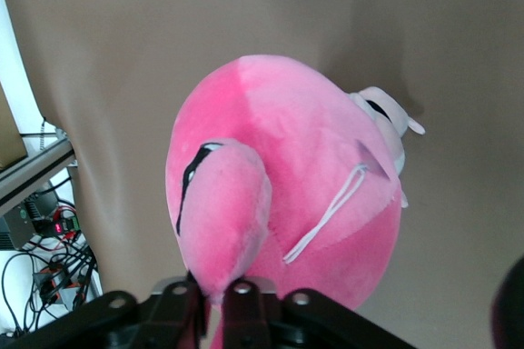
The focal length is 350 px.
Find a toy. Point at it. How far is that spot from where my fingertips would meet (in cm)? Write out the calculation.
Where the fingertips would meet: at (219, 260), depth: about 16.4 cm
Toy: at (283, 194), depth: about 17.3 cm
Ahead = object depth - fingertip depth = 17.3 - 16.4 = 0.9 cm
Right of the fingertips: about 3.1 cm
Down from the fingertips: about -2.9 cm
Distance = sqrt(ahead^2 + right^2 + down^2) = sqrt(0.9^2 + 3.1^2 + (-2.9)^2) = 4.3 cm
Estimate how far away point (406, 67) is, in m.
0.527
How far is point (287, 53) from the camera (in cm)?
54.6
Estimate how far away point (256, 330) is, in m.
0.090
